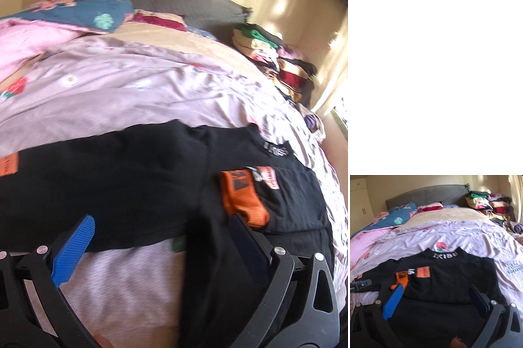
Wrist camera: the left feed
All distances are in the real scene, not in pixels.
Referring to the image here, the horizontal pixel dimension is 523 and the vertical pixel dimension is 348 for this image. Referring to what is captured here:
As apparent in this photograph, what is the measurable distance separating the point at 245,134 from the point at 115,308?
335mm

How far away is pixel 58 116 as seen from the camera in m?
0.195

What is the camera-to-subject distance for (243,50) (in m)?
1.241

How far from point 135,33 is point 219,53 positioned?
56.1 centimetres

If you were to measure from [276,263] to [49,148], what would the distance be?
244 millimetres

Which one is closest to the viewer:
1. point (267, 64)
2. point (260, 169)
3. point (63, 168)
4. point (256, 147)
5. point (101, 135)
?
point (63, 168)

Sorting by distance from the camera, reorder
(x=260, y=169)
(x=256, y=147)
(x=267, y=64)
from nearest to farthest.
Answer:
(x=260, y=169)
(x=256, y=147)
(x=267, y=64)

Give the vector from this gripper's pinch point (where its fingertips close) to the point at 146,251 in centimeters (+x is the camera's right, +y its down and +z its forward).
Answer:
(-1.6, 4.7, 2.3)

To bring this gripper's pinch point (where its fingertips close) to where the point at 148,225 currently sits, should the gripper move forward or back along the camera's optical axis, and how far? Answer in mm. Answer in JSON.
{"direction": "forward", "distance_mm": 27}

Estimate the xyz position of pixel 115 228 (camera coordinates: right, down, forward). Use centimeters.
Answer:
(-5.6, 5.3, 14.8)

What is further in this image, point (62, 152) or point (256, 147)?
point (256, 147)

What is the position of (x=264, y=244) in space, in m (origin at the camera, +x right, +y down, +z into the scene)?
(0.049, 0.037, 0.073)

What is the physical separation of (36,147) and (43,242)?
0.407 feet

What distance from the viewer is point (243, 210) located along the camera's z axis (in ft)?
0.633

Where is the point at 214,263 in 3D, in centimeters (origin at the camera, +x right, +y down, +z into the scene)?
(4.3, 9.0, 14.7)

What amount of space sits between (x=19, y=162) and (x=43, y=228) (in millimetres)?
96

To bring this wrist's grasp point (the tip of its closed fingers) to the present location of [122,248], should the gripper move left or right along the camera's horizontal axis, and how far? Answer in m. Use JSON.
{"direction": "left", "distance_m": 0.039}

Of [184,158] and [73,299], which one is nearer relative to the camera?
[73,299]

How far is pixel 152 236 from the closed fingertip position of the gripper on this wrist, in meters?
0.044

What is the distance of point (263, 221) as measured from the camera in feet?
0.630

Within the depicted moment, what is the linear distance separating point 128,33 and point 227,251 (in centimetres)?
101.4

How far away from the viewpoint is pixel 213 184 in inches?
8.31

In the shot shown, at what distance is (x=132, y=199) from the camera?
165 millimetres

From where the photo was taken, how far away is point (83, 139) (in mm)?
186

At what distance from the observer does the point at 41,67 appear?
0.841 ft

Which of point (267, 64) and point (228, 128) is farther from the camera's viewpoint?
point (267, 64)

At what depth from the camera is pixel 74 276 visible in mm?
113
